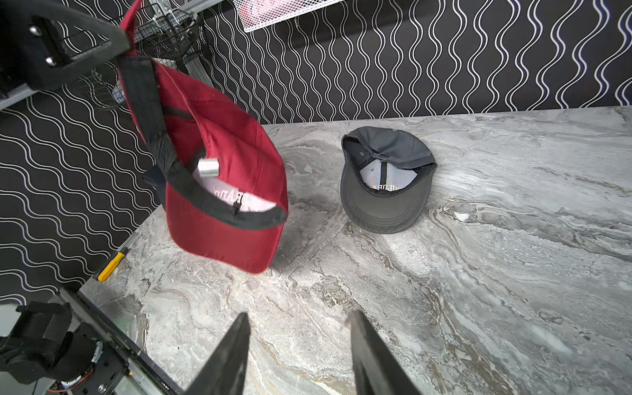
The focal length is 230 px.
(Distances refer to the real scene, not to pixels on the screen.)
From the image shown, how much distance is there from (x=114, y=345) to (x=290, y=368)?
364 millimetres

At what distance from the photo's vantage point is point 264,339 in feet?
1.214

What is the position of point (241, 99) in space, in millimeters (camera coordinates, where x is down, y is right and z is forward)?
(-357, -292, 882)

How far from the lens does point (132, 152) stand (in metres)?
0.706

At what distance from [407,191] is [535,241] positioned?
191 mm

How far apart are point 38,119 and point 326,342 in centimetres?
80.7

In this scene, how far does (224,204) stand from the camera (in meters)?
0.311

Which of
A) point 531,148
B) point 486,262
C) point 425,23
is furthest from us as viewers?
point 425,23

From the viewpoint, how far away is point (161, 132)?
0.273 m

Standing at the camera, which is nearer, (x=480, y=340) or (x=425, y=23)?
(x=480, y=340)

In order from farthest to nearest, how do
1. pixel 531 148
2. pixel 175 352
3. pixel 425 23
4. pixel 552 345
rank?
pixel 425 23
pixel 531 148
pixel 175 352
pixel 552 345

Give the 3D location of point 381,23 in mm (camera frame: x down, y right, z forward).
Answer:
(-392, 155, 563)

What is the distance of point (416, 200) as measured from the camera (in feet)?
1.460

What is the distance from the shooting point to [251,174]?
29.3cm

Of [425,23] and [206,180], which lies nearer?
[206,180]

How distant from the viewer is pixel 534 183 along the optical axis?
1.417 ft

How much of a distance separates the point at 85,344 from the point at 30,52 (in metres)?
0.461

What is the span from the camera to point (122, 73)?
22.6 cm

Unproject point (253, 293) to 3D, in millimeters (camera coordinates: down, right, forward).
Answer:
(166, -119, 430)

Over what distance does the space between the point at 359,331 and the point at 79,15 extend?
0.314 meters

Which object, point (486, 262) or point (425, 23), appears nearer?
point (486, 262)

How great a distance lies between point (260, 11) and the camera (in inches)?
20.19

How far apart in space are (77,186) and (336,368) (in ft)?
2.545
